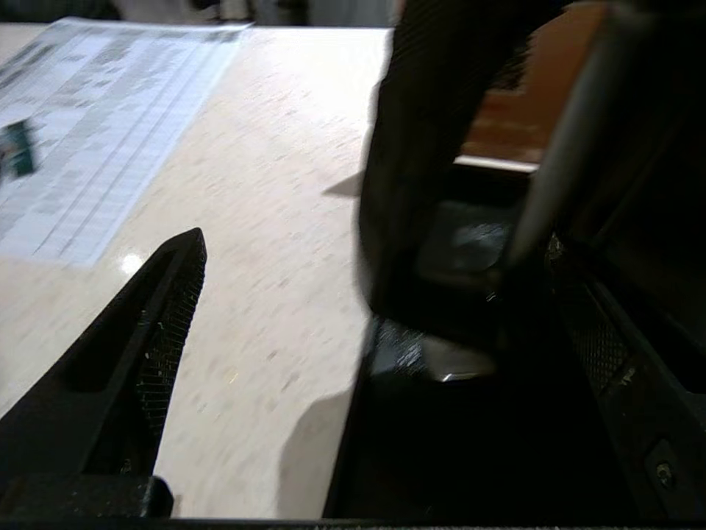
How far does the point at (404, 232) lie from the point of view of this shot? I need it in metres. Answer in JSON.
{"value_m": 0.125}

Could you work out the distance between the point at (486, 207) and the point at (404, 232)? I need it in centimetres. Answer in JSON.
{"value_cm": 17.3}

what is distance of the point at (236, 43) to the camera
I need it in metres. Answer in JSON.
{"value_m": 0.443}

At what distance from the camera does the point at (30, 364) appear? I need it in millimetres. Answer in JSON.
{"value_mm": 220}

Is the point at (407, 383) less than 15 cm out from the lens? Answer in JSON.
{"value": false}

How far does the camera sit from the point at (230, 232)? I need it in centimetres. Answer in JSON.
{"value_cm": 27.9}

